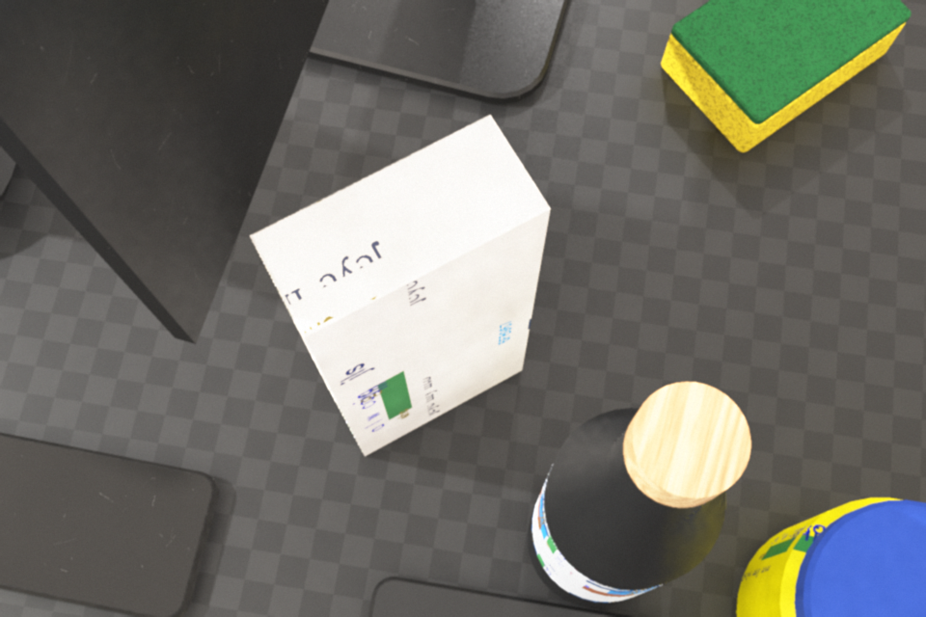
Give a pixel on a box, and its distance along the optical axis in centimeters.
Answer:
[415,281], 32.4 centimeters

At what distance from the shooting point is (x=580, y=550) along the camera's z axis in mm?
345

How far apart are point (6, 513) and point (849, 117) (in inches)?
18.25

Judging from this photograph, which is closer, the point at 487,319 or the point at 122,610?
the point at 487,319

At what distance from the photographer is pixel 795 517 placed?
1.605ft

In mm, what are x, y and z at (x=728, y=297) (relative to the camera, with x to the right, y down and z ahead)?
(132, -6, 524)

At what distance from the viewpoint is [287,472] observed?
49.8 cm

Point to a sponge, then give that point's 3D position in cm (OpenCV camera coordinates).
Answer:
[775,57], at (15.6, -12.5, 52.6)

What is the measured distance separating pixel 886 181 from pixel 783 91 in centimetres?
7.8

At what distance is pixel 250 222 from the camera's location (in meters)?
0.539

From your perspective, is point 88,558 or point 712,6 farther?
point 712,6

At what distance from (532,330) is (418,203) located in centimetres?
20.0

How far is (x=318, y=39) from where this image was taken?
56.2 cm

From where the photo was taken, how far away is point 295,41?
1.299 feet

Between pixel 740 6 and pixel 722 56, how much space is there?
3.1 centimetres

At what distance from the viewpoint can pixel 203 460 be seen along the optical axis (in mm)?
500

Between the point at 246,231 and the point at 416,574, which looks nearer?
the point at 416,574

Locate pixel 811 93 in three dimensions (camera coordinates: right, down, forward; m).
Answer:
(0.177, -0.109, 0.533)

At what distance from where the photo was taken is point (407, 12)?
0.567 metres
